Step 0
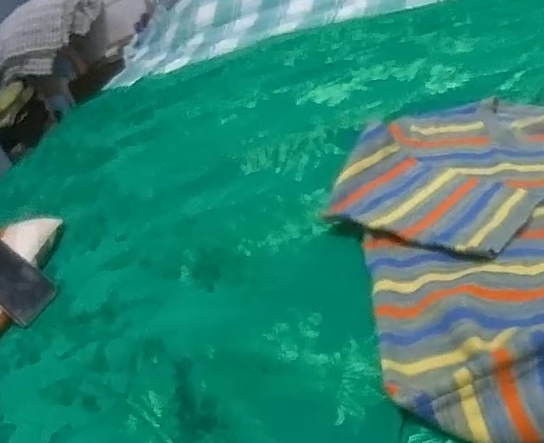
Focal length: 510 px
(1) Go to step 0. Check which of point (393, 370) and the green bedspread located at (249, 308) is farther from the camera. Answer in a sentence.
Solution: The farther one is the green bedspread located at (249, 308).
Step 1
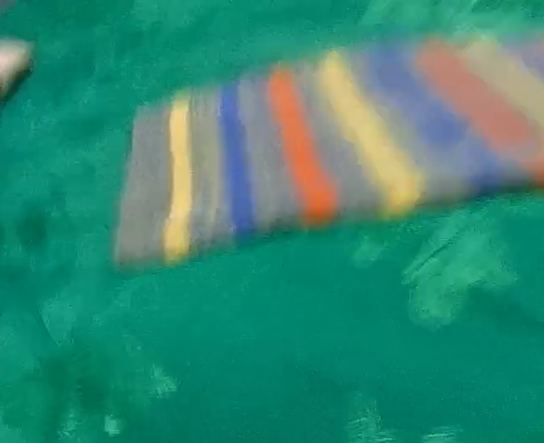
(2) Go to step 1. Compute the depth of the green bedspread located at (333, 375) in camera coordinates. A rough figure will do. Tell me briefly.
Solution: Maybe 14 centimeters.
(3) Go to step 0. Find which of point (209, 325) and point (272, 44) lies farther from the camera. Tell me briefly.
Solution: Farther: point (272, 44)
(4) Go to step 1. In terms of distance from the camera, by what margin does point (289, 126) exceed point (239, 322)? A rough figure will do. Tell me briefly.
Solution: Roughly 6 centimeters.
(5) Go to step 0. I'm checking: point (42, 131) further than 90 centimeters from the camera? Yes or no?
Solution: Yes.
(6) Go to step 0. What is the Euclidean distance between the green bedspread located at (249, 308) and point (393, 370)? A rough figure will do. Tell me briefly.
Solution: About 15 centimeters.
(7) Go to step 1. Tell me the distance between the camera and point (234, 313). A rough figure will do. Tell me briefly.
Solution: Roughly 16 centimeters from the viewpoint.
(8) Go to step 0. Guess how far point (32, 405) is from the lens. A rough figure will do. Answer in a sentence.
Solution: It's 46 centimeters away.
